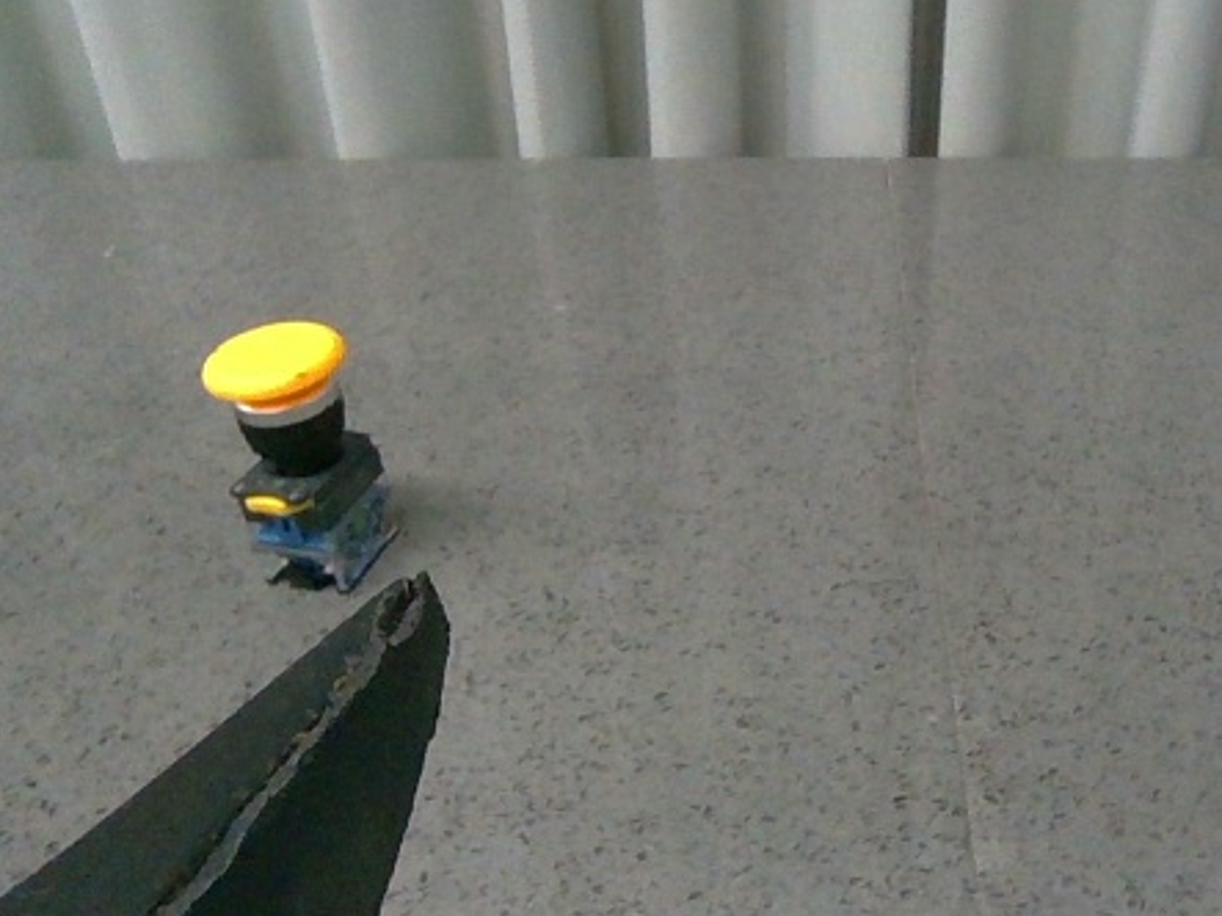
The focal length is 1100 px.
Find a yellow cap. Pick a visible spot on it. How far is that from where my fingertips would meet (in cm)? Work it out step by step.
Where the fingertips would meet: pixel (851, 604), depth ≈ 10.0 cm
Yellow cap: pixel (277, 365), depth ≈ 30.7 cm
Ahead = object depth − fingertip depth = 30.7 − 10.0 = 20.7 cm
Right of the fingertips ≈ -14.5 cm
Down from the fingertips ≈ -2.0 cm
Distance = √(ahead² + right² + down²) = √(20.7² + (-14.5)² + (-2.0)²) = 25.4 cm
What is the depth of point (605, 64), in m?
0.686
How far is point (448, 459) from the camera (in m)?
0.398
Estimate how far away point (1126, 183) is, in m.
0.626
